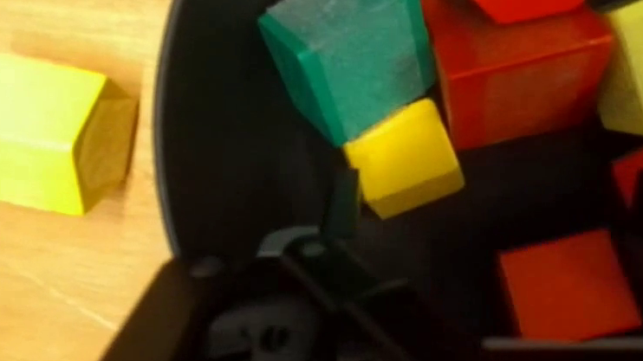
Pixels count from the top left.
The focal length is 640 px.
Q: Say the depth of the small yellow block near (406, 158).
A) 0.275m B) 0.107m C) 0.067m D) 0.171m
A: D
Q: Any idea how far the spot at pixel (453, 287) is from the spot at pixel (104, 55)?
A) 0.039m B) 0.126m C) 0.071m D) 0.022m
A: B
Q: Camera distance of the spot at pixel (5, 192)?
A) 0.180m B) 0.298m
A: A
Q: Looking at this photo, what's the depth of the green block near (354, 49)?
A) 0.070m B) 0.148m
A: B
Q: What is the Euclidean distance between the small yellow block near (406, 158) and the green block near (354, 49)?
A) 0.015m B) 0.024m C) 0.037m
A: C
